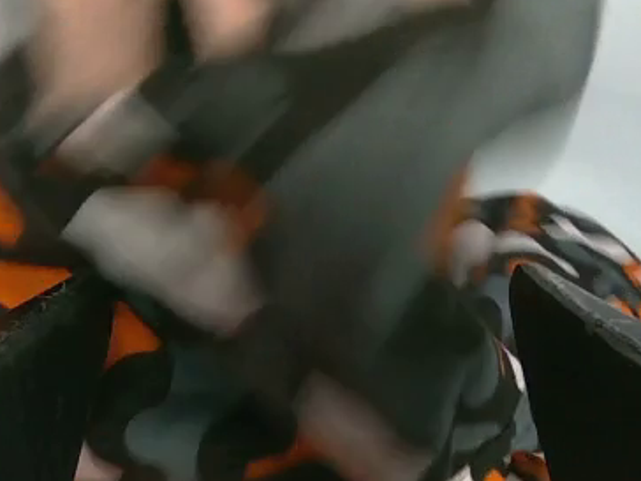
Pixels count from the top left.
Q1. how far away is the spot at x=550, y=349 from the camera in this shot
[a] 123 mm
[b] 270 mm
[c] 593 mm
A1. a

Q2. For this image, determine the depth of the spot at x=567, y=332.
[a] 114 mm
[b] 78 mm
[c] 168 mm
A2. a

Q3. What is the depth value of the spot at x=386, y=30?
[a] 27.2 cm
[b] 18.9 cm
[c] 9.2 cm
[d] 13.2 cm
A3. c

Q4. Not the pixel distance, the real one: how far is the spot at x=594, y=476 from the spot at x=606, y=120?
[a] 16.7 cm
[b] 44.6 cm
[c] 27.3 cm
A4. b

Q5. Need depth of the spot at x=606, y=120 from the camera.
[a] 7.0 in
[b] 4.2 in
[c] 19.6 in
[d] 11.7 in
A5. c

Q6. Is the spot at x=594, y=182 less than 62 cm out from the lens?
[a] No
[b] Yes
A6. b

